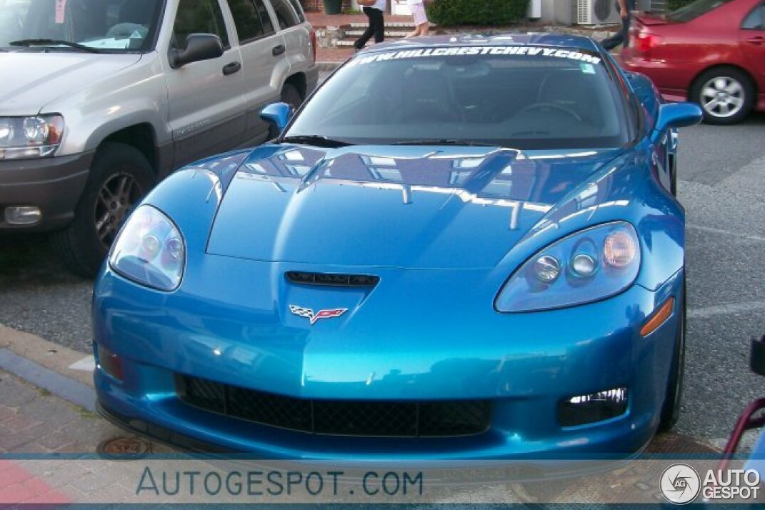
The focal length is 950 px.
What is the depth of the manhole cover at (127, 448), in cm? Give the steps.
Opposite edges: (96, 446), (152, 446)
Physical span ~ 21.0 cm
Span in pixels = 152 - 96 = 56 px
Distance = focal length * physical span / span in pixels = 950 * 21.0 / 56 = 356.2 cm
